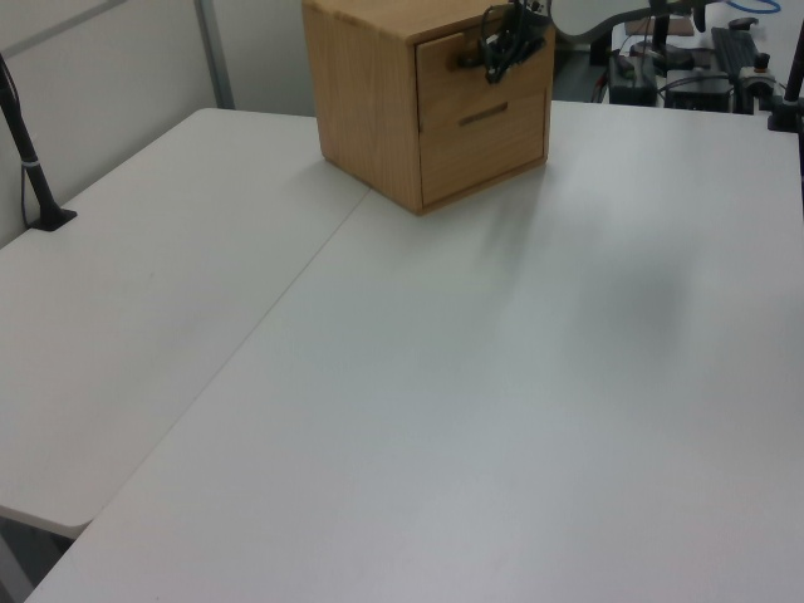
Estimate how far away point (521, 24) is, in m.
1.200
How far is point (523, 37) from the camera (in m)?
1.218
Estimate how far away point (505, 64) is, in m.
1.317
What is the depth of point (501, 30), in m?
1.234
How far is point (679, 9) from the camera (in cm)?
96.4
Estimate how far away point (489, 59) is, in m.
1.270
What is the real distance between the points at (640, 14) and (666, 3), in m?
0.036
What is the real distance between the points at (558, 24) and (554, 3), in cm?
2.9
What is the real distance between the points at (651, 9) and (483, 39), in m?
0.329
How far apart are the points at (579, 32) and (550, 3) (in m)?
0.058
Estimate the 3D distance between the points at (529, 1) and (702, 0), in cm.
29.0
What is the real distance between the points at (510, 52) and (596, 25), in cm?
25.8
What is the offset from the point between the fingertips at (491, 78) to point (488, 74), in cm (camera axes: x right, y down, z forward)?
-0.9, 0.0, -2.2
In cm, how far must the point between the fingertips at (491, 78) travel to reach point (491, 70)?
3.4
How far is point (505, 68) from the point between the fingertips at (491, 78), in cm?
3.7
